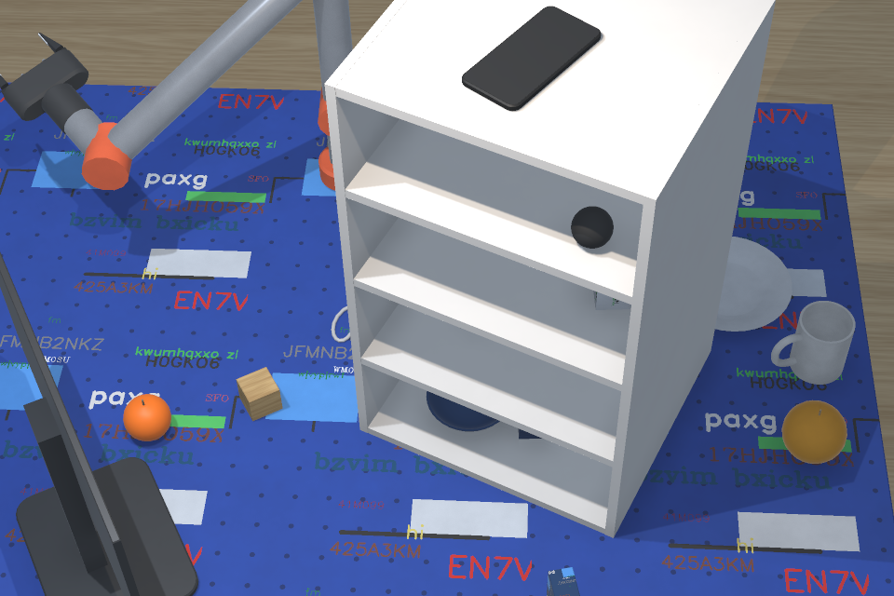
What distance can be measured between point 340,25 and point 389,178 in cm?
45.6

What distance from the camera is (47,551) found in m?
1.858

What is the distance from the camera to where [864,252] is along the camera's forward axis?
314.9cm

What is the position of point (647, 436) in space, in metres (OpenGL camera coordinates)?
(0.237, -0.163, -1.833)

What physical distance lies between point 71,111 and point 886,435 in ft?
5.332

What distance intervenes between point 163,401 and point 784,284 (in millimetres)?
841

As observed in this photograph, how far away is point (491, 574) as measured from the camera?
184.0cm

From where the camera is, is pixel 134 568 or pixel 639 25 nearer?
pixel 639 25

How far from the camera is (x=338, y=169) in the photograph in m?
1.612

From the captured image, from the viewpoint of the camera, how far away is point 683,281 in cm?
168.6

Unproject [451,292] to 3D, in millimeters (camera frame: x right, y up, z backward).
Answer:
(5, 6, -1728)

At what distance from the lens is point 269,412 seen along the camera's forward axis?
6.533 ft

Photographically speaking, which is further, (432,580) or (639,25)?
(432,580)

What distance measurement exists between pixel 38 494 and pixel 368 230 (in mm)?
552

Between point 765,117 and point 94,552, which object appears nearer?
point 94,552

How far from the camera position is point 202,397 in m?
2.015

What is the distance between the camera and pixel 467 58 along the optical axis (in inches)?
60.90
